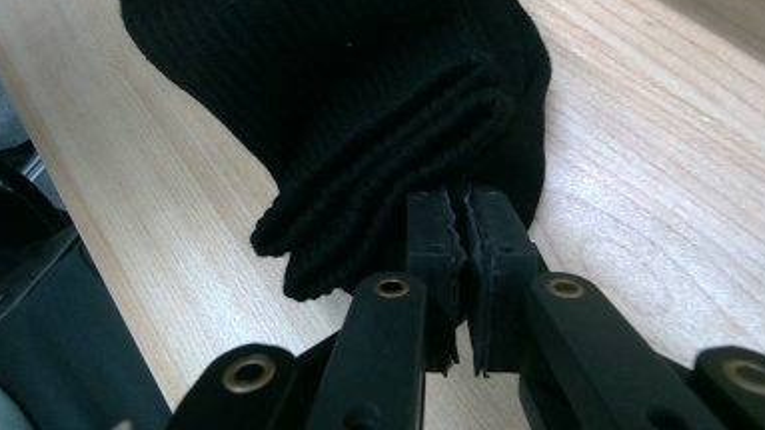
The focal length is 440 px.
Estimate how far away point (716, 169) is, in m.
0.111
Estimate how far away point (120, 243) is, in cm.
16.3
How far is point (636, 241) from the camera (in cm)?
11.3
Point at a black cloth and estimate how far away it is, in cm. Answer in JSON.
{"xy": [360, 55], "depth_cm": 9.4}
